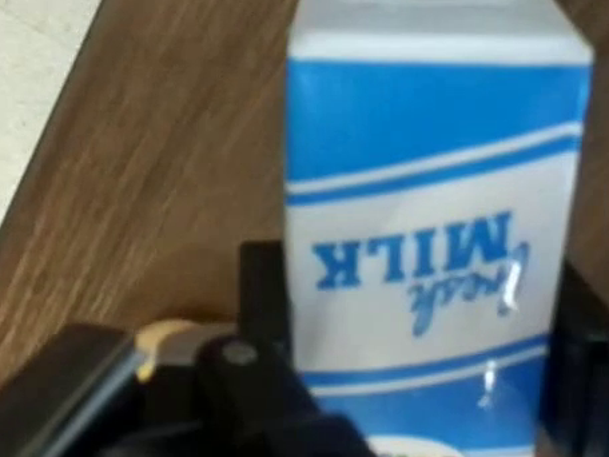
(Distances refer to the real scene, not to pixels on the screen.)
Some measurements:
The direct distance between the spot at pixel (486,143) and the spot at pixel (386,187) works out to 0.015 m.
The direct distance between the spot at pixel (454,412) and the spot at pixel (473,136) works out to 0.042 m.
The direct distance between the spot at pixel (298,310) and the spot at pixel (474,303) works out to 0.025 m.
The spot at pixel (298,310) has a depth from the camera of 0.144 m.
